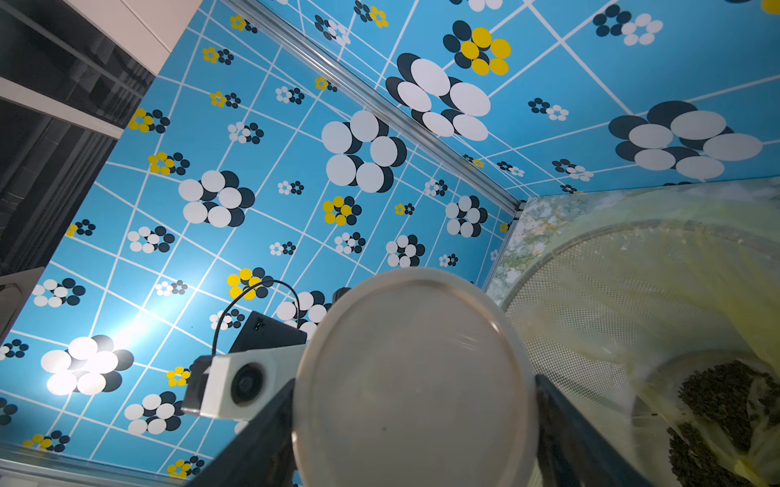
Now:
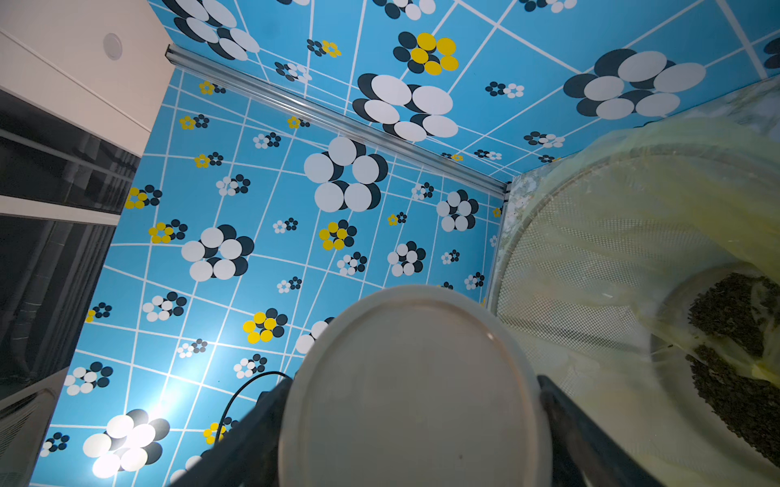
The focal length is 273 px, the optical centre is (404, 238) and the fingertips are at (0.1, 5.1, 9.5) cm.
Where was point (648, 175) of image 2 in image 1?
[697, 252]
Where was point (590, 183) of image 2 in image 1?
[628, 240]
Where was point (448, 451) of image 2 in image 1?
out of view
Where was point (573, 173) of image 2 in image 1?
[613, 225]
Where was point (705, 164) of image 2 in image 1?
[774, 264]
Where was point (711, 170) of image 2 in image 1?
[777, 272]
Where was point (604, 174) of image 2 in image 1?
[647, 236]
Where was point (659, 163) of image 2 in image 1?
[715, 245]
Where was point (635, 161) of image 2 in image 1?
[687, 234]
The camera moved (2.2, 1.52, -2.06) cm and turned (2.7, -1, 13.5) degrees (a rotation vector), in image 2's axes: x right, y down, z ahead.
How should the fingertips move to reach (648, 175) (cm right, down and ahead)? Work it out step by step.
Same point in image 1: (697, 252)
Lens distortion: small
With the camera's turn undone = (697, 252) rotated by (-2.7, 1, -13.5) degrees = (703, 195)
Parallax in x = 703 - 648 = 55 px
Pixels from centre = 703 - 404 = 299 px
Depth = (focal length × move right - pixels from centre × move ahead) / parallax = (273 × 2.2 - 299 × (-2.06)) / 55 = (600.6 - (-615.94)) / 55 = 1216.54 / 55 = 22.1 cm
Right of the camera ≈ 19.7 cm
Down from the camera ≈ -4.8 cm
Offset = (right, down, depth) - fingertips = (19.7, -4.8, 22.1) - (0.1, 5.1, 9.5) = (19.6, -9.9, 12.6) cm
Would the fingertips close on that exact spot? no
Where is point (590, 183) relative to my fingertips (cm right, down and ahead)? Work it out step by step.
Same point in image 1: (628, 240)
Lens distortion: small
With the camera's turn undone = (628, 240) rotated by (-2.7, 1, -13.5) degrees = (631, 199)
Parallax in x = 631 - 590 = 41 px
Pixels from centre = 631 - 404 = 227 px
Depth = (focal length × move right - pixels from centre × move ahead) / parallax = (273 × 2.2 - 227 × (-2.06)) / 41 = (600.6 - (-467.62)) / 41 = 1068.22 / 41 = 26.1 cm
Right of the camera ≈ 17.7 cm
Down from the camera ≈ -4.9 cm
Offset = (right, down, depth) - fingertips = (17.7, -4.9, 26.1) - (0.1, 5.1, 9.5) = (17.6, -10.0, 16.6) cm
Would the fingertips close on that exact spot? no
